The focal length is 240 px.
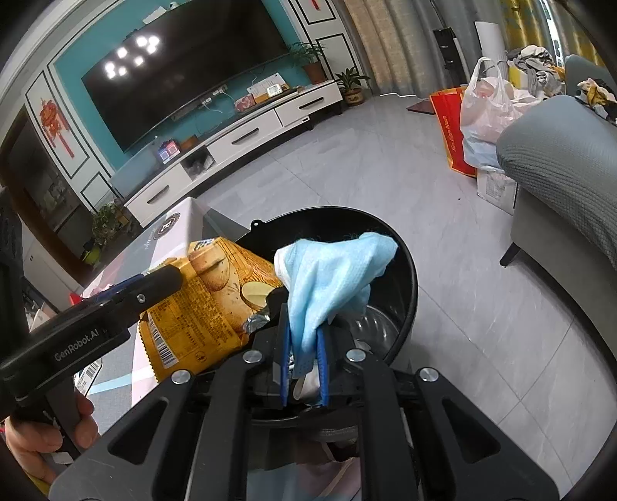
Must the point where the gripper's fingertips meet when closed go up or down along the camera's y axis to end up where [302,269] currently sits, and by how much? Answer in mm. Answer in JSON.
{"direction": "up", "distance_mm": 28}

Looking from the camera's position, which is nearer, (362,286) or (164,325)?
(362,286)

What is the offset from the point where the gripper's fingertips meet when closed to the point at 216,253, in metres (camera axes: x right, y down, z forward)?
(-0.064, -0.034, 0.031)

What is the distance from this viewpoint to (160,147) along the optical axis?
1511 mm

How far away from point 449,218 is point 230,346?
782 mm

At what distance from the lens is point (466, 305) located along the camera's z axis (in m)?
0.492

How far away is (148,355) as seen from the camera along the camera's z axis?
13.5 cm

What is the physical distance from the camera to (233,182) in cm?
164.7

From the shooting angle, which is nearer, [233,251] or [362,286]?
[362,286]

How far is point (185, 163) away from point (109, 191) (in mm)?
884

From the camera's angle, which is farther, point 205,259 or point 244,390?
point 205,259

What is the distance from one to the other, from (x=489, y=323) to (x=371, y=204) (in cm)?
61.7

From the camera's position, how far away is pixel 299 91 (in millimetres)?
1642

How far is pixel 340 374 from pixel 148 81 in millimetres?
2248

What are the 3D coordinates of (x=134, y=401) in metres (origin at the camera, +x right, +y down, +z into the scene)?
(-0.193, 0.171, 0.174)

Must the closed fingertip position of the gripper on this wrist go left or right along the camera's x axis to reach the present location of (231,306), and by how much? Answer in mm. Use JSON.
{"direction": "left", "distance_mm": 53}

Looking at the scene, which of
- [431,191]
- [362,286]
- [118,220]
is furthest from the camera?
[118,220]

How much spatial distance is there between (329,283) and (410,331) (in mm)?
73

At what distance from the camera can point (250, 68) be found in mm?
1539

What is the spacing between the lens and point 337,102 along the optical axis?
5.848ft

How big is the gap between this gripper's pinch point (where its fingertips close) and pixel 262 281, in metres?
0.051

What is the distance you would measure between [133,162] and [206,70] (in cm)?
94.8

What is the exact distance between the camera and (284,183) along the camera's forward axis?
4.289ft

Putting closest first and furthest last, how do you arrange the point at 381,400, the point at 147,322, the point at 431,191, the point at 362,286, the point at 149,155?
the point at 381,400 < the point at 362,286 < the point at 147,322 < the point at 431,191 < the point at 149,155

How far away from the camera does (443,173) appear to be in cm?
85.1

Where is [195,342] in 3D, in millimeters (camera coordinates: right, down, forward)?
(-78, 65, 146)

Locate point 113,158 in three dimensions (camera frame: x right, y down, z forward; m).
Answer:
(-1.704, -0.820, 1.469)
